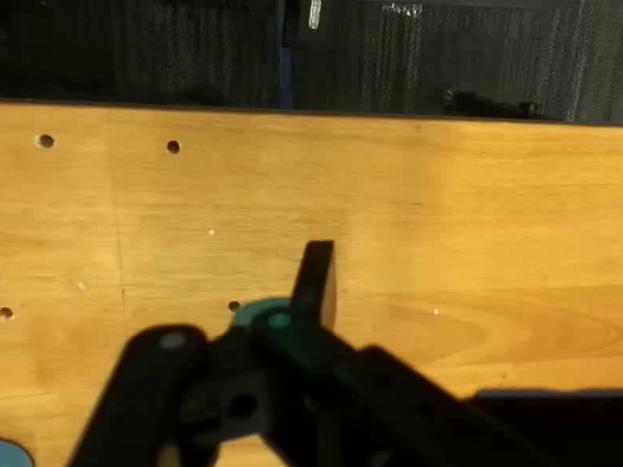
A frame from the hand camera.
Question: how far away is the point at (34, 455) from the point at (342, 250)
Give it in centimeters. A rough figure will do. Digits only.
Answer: 29

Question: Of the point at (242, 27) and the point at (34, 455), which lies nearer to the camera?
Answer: point at (34, 455)

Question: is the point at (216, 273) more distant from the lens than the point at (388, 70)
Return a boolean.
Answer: false

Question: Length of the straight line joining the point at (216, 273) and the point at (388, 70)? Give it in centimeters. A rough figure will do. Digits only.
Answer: 85

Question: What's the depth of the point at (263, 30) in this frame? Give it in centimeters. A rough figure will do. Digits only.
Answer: 114

